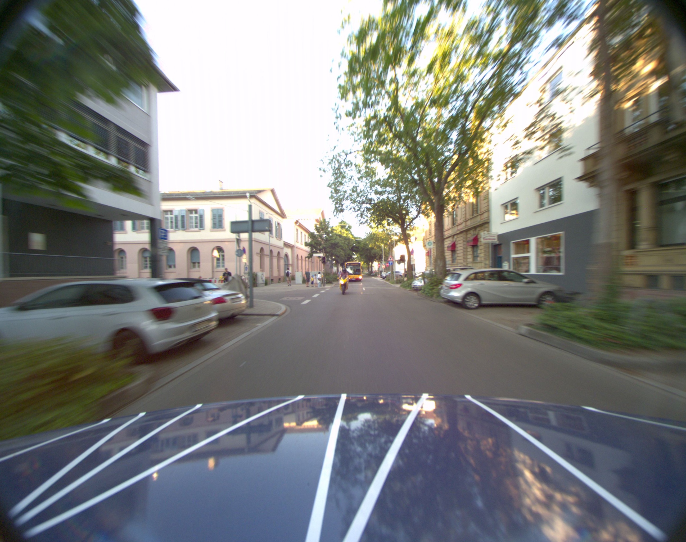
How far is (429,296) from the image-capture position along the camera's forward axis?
12.5 metres

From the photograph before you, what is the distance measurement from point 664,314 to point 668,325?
908mm

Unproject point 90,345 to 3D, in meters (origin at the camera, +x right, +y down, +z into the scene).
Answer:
(-4.01, 1.14, 3.81)

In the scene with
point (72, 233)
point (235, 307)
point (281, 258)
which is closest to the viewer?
point (235, 307)

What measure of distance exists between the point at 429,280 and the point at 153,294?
12034 mm

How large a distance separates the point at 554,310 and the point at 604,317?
85 cm

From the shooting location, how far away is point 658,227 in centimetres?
842

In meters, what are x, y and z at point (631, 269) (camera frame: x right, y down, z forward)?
(10.81, -0.14, 9.06)

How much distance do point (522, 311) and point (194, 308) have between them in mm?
10599

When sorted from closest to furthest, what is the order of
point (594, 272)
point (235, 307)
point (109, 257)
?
point (594, 272) → point (235, 307) → point (109, 257)

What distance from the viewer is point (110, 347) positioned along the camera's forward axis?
3.81 metres

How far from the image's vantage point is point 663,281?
7968mm

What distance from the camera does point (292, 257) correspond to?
122ft

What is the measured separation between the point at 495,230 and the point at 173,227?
28.1m

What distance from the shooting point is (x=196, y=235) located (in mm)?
22920

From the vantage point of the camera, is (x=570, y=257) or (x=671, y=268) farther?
(x=570, y=257)

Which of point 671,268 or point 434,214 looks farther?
point 434,214

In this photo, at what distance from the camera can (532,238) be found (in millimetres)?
14259

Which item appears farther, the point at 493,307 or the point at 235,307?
the point at 493,307

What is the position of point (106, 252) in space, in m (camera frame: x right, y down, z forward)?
(-11.36, -0.99, 11.50)

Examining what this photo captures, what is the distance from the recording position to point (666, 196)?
8.54m

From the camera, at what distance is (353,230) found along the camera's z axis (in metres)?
69.7

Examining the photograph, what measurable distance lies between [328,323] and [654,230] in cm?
1187
